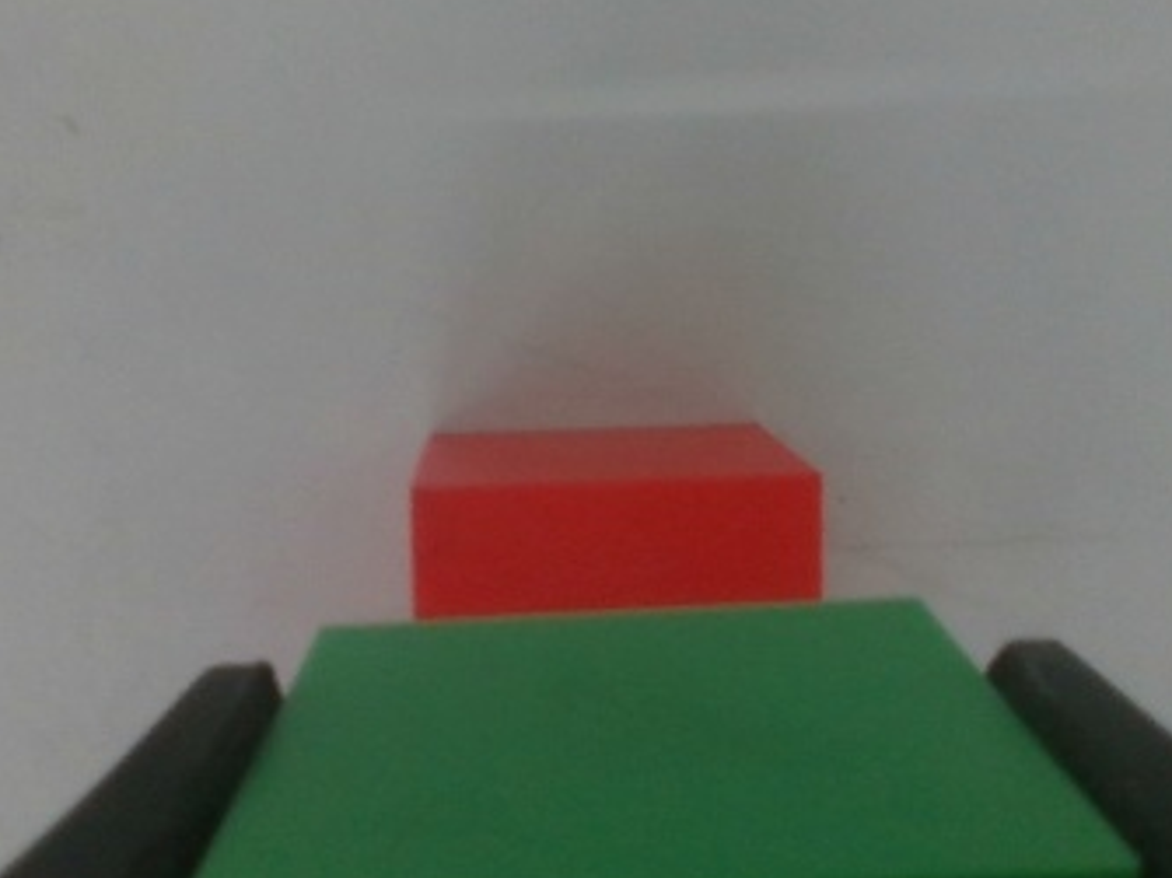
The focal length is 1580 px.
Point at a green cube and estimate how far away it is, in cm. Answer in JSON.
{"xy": [662, 809], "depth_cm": 9.7}
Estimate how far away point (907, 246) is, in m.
0.239
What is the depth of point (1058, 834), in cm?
9.2
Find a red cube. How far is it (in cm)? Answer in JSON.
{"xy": [655, 515], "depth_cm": 18.3}
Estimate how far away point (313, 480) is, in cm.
23.2
